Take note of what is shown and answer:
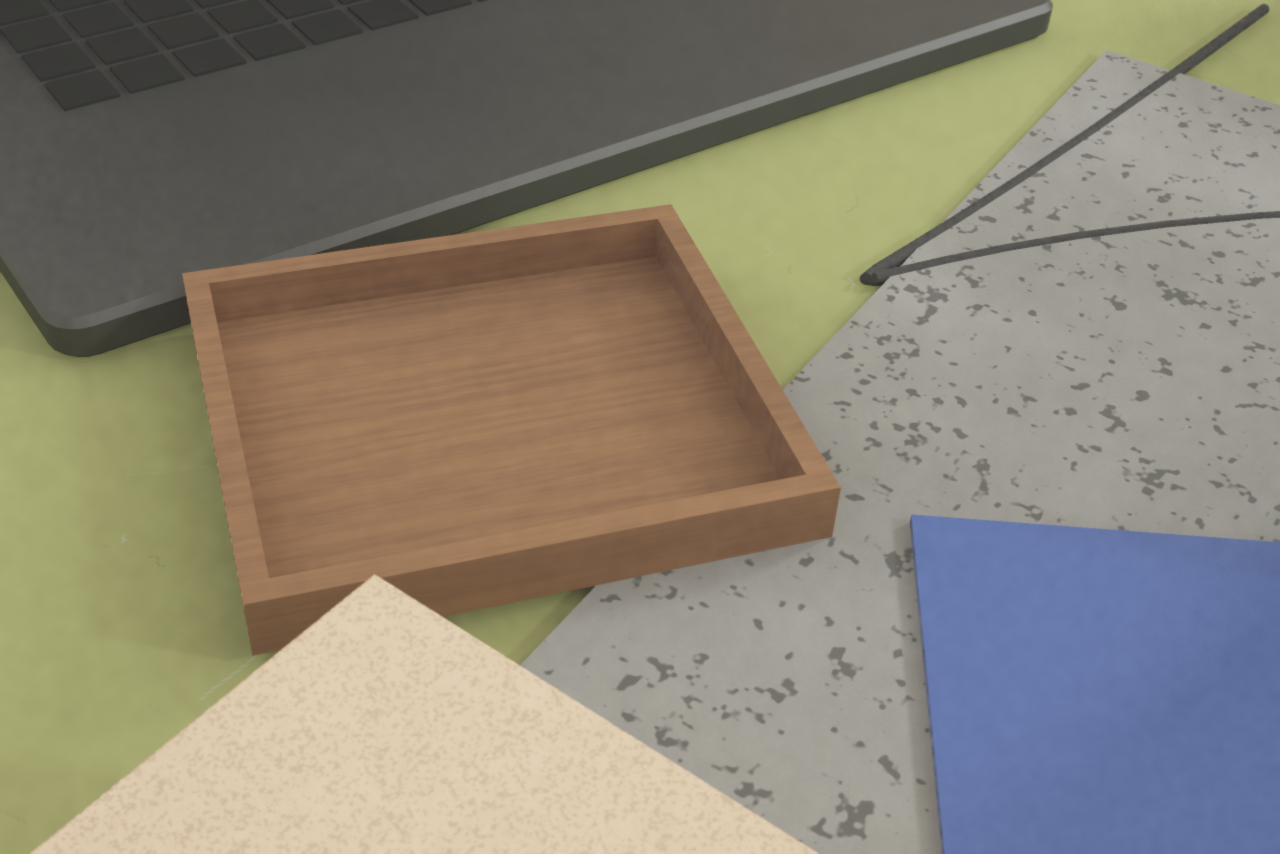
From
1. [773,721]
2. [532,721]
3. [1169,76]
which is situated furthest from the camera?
[1169,76]

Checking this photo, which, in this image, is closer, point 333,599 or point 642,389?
point 333,599

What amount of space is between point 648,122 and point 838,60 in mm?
71

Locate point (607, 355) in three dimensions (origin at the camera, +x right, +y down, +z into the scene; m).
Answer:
(-0.008, -0.017, 0.379)

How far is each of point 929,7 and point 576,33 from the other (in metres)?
0.12

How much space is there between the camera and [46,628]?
31.5cm

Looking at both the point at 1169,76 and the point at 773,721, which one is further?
the point at 1169,76

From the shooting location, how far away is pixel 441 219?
1.363 feet

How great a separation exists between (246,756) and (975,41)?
0.37 meters

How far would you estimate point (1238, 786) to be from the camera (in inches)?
11.52

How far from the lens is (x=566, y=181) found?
0.43m

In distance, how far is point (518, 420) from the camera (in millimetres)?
359

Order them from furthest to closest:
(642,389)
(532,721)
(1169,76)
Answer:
(1169,76)
(642,389)
(532,721)

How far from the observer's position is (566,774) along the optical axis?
8.47 inches

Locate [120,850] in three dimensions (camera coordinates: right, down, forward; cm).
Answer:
(-6.7, 5.4, 20.3)

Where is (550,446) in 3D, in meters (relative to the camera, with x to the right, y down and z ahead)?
(-0.020, 0.004, 0.353)

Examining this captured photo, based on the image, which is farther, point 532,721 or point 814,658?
point 814,658

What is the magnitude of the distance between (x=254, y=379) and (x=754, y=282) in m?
0.13

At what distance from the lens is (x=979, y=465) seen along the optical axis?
0.36 m

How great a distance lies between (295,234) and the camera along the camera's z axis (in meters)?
0.40

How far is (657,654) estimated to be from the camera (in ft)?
1.03

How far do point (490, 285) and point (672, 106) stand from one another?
0.09 metres

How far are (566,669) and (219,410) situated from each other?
96 mm
